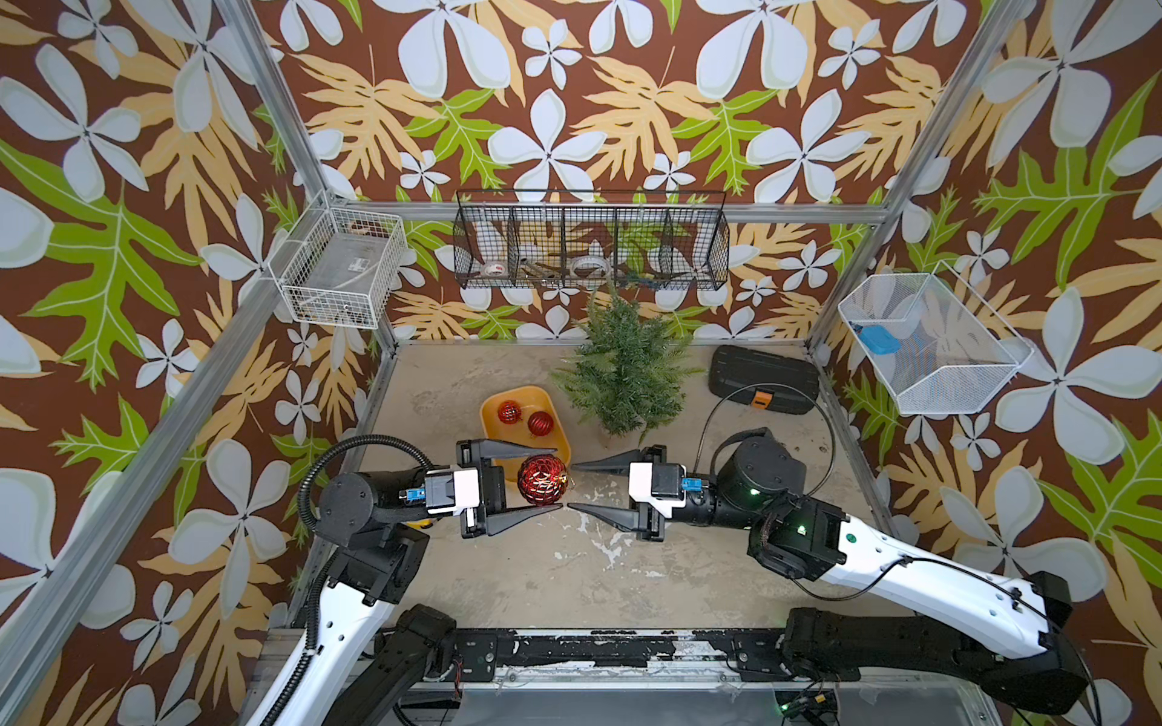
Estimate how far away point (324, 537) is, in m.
0.411
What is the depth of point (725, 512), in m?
0.471
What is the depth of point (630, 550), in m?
0.877
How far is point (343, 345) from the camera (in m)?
1.047
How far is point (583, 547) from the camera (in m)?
0.876
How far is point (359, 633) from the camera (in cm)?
44.4
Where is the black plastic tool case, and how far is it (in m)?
(733, 370), 1.101 m
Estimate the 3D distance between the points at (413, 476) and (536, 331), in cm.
79.2
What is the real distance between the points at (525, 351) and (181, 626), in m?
0.851
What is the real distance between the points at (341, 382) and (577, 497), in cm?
60.4
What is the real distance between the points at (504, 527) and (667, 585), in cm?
51.1
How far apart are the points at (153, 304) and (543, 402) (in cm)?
67.0
